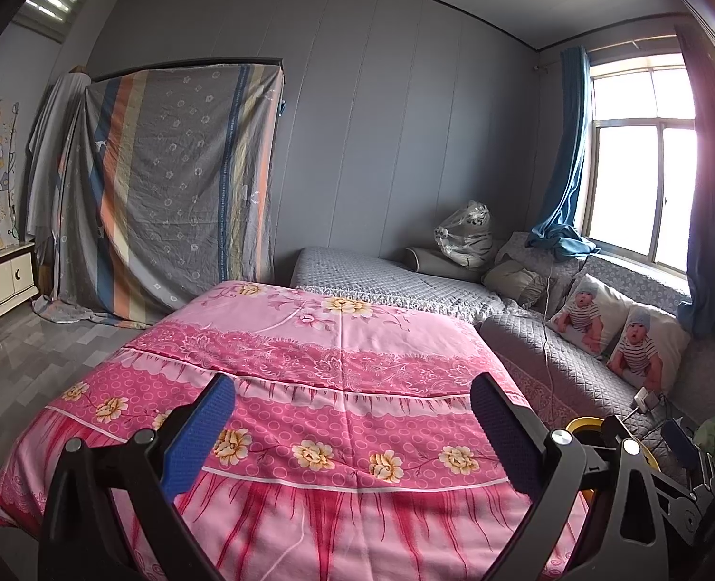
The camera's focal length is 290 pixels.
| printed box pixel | not in the image |
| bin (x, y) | (x=585, y=422) |
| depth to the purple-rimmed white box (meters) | no purple-rimmed white box visible |
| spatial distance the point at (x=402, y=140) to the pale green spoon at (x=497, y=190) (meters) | not in view |
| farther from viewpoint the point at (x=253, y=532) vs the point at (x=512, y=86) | point at (x=512, y=86) |
